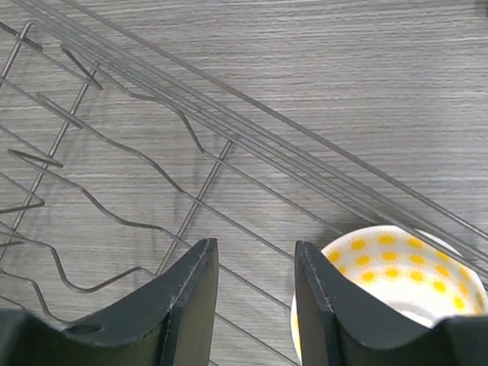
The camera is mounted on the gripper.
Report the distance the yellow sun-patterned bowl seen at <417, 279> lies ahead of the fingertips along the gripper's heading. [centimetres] That'd be 5 cm.
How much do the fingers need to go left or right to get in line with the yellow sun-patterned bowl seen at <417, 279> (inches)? That's 4 in right.
